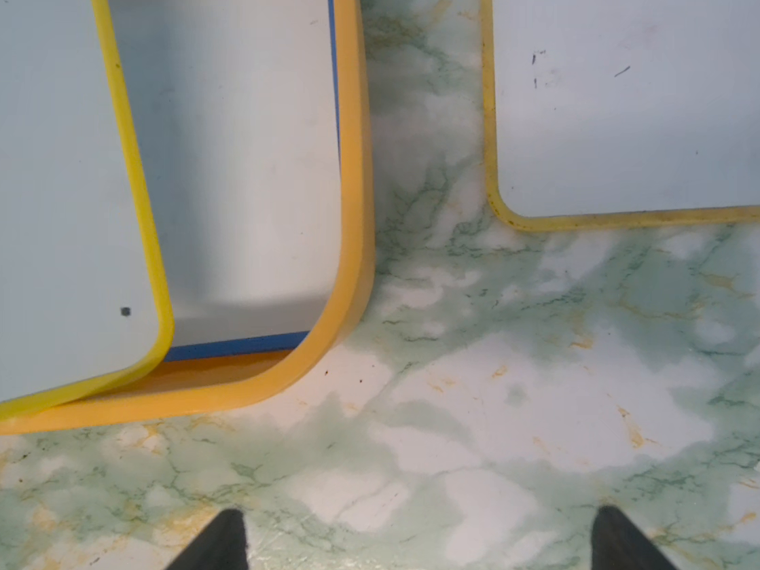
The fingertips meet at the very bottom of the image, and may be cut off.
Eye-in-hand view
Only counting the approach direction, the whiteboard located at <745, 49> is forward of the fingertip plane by 0.163 metres.
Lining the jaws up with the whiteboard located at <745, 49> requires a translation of 0.151 metres right and 0.081 metres up.
